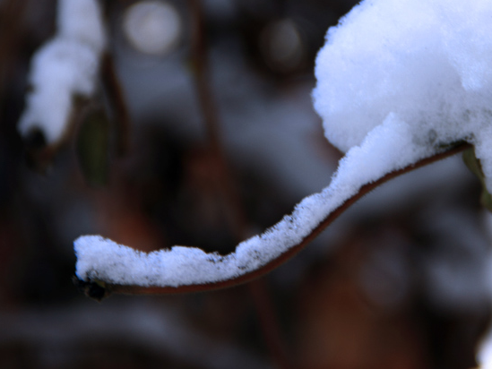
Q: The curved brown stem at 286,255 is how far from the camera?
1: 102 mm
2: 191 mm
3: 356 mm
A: 2: 191 mm
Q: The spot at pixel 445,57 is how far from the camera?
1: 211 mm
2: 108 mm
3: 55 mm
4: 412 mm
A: 1: 211 mm
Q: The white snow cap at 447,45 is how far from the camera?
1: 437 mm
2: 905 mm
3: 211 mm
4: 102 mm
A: 3: 211 mm
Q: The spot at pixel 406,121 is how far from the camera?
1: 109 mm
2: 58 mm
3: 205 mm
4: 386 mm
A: 3: 205 mm
